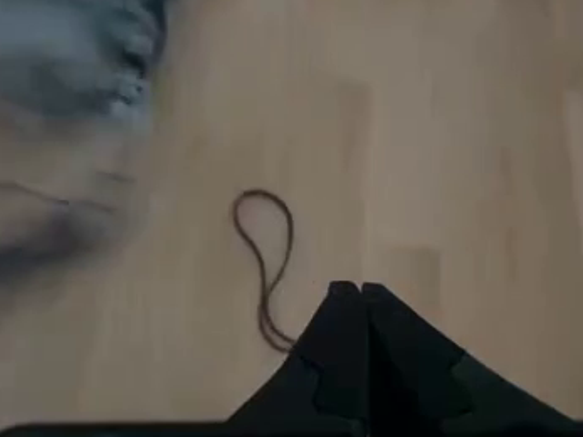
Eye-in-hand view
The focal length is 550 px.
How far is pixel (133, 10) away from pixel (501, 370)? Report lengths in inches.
I'd say 10.7 inches.
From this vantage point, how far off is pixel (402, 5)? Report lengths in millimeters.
About 353 millimeters.
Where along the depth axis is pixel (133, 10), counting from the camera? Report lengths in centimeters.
That's 29.6 centimeters.
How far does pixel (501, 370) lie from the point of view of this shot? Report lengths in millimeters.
Pixel (501, 370) sits about 273 millimeters away.
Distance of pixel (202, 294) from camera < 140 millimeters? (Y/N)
N
